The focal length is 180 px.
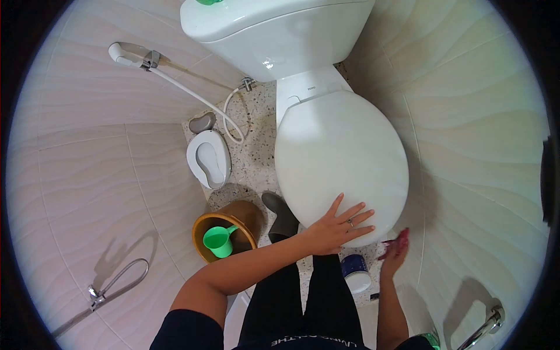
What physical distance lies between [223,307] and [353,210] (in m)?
0.329

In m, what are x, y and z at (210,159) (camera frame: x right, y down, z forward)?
(-0.410, -0.126, 0.985)

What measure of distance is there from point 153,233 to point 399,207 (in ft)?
2.989

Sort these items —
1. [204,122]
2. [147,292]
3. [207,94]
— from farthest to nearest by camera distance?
[204,122], [207,94], [147,292]

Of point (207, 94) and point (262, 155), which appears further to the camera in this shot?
point (262, 155)

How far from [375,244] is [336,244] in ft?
2.818

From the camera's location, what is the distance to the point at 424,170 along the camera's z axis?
1.295 ft

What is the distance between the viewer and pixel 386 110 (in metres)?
0.530

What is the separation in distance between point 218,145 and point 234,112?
21.0 centimetres

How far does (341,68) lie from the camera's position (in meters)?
0.785

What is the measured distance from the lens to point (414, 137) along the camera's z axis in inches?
15.87

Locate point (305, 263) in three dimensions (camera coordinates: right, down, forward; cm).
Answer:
(15.8, 53.1, 107.8)

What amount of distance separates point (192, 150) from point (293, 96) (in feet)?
2.484

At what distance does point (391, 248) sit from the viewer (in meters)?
0.450

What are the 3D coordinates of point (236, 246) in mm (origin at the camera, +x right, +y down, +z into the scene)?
(-249, 357, 926)

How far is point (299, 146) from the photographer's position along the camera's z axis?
18.46 inches

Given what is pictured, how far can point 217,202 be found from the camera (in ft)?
3.574

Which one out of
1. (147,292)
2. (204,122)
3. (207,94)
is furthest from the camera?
(204,122)

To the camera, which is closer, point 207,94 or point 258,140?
point 207,94

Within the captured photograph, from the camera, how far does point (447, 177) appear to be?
11.37 inches

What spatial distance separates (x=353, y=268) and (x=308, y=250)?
756mm

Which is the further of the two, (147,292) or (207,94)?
(207,94)

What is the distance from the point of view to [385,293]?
14.07 inches
